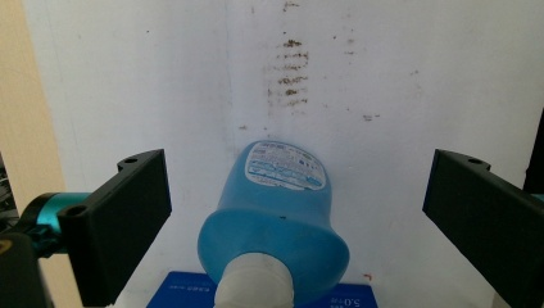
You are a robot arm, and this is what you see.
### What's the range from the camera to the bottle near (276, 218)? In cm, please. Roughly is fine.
Looks like 14 cm.

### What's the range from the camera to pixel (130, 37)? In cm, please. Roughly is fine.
Looks like 27 cm.

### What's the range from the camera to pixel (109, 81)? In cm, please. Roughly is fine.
Looks like 29 cm.

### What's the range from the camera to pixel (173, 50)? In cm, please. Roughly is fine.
Looks like 27 cm.

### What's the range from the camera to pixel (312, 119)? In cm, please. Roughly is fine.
Looks like 28 cm.

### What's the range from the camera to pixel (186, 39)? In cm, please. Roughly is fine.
Looks like 27 cm.

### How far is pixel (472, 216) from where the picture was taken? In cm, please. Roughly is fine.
Maybe 8 cm.

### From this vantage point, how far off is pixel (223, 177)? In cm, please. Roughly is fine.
Roughly 31 cm from the viewpoint.

